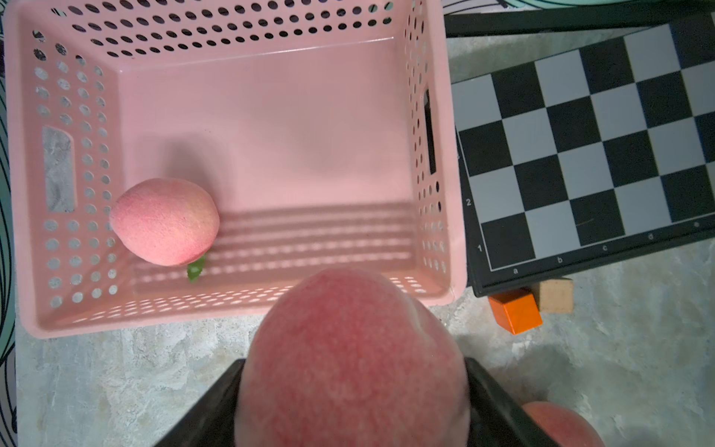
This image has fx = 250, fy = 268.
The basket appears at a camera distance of 19 centimetres.
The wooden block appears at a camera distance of 23 centimetres.
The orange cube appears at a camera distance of 23 centimetres.
